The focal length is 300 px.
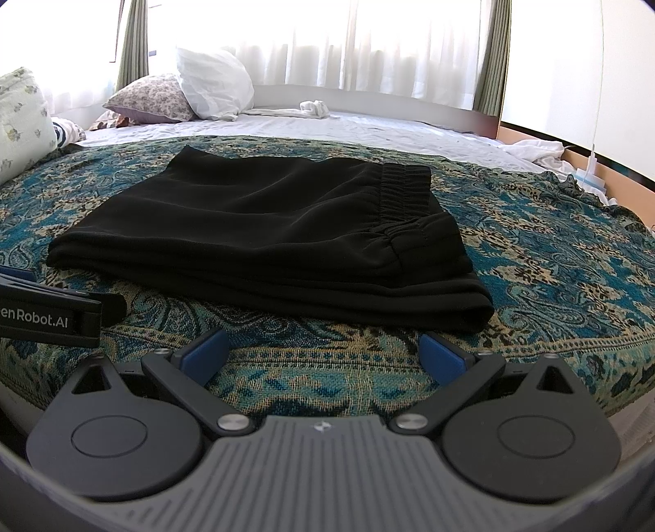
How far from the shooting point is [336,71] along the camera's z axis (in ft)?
4.833

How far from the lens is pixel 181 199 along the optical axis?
277 millimetres

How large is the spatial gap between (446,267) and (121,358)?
0.189 meters

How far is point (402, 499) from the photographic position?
36 mm

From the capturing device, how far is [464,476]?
0.125 ft

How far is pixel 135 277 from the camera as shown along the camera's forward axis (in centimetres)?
17.0

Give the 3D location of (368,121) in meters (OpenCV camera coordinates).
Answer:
(0.191, -0.599, 1.218)

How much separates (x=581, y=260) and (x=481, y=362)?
30.4 centimetres

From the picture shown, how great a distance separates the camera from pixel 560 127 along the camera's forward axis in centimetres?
91.1

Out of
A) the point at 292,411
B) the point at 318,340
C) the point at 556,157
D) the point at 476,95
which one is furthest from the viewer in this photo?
the point at 476,95

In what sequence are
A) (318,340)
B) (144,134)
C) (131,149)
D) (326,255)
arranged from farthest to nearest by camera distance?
(144,134), (131,149), (326,255), (318,340)

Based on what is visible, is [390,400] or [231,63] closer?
[390,400]

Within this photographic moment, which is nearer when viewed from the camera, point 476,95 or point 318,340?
point 318,340

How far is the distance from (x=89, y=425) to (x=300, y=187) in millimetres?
245

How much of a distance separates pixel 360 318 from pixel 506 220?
29.0 centimetres

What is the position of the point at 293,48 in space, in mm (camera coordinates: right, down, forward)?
(-169, -1187, 1409)

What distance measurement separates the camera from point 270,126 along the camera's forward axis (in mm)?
867

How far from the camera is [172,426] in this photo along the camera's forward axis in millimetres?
50

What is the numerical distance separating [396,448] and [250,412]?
8.0 cm

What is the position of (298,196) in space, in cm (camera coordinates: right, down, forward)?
(-2.2, -5.6, 26.1)

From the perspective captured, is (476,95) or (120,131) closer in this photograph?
(120,131)

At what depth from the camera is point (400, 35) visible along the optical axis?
1350 mm

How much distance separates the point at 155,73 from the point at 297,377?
2032 mm
